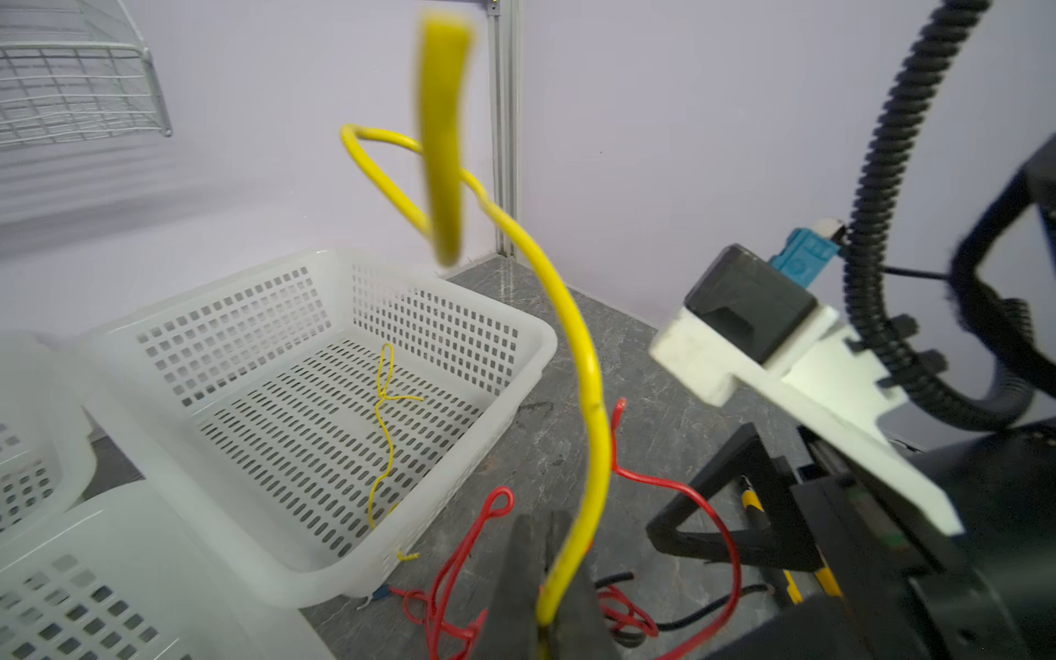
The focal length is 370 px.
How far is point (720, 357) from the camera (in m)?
0.12
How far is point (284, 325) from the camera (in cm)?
43.8
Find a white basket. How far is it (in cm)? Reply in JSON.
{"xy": [229, 390], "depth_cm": 39.7}
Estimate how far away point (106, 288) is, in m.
0.36
